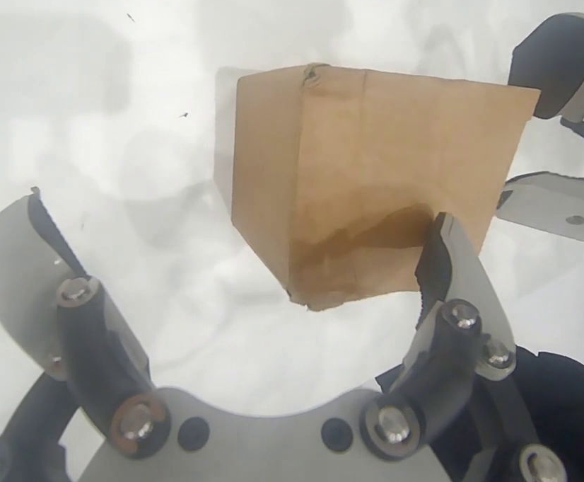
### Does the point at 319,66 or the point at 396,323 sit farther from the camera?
the point at 396,323

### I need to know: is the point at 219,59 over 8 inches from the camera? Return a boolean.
false

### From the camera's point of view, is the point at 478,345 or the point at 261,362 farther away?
the point at 261,362

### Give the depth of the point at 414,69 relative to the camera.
about 7.8 inches

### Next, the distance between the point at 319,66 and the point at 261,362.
about 7.6 inches

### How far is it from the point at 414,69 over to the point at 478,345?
about 6.9 inches

